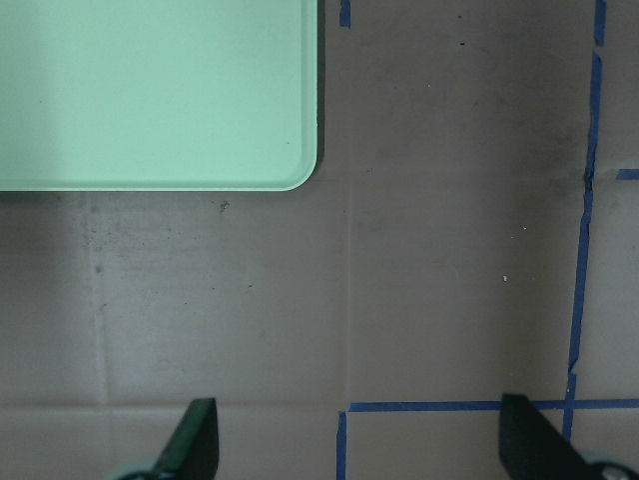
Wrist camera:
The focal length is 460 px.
### What distance separates the surface at [194, 139] from the camera? [millimeters] Number only.
431

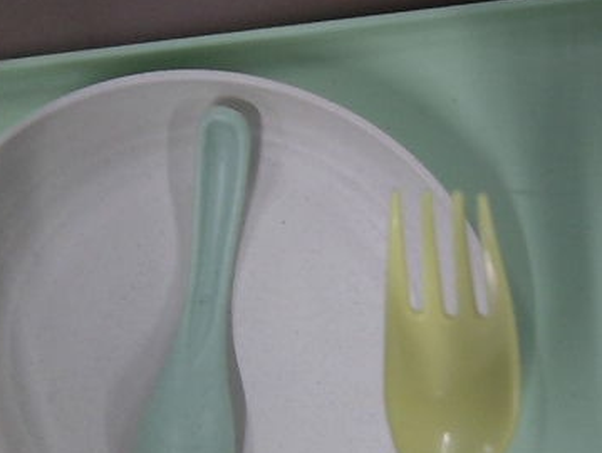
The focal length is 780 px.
### What distance separates the surface at [428, 328] from the camera? [millimeters] Number only.
151

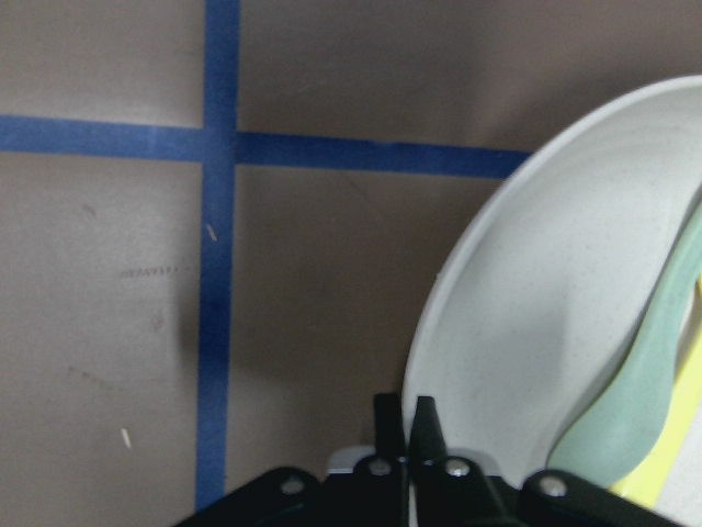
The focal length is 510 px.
### What distance separates the surface at [167, 257] from the camera? [millimeters] Number only.
172

